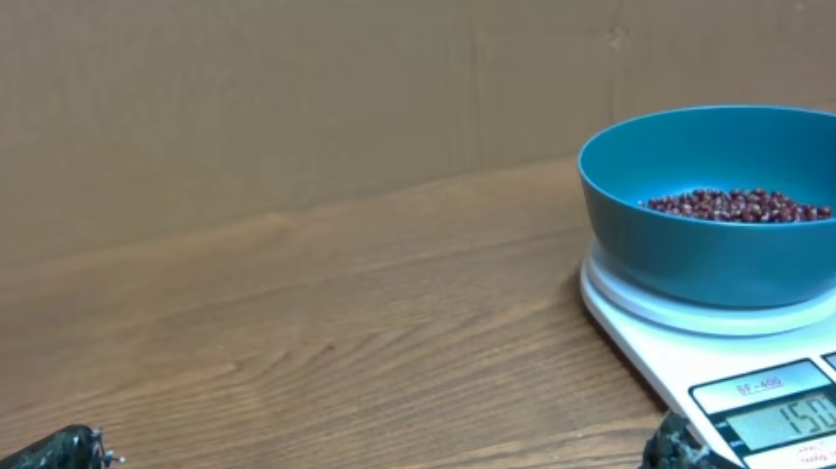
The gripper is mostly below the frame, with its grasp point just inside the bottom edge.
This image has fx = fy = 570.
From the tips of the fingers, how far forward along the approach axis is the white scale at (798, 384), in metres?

Around 0.150 metres to go.

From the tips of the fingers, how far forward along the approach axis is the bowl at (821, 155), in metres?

Around 0.269 metres to go.

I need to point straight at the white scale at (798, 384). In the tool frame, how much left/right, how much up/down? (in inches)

Move 8.1 inches to the right and 4.1 inches down.

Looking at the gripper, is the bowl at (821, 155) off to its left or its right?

Looks like right.

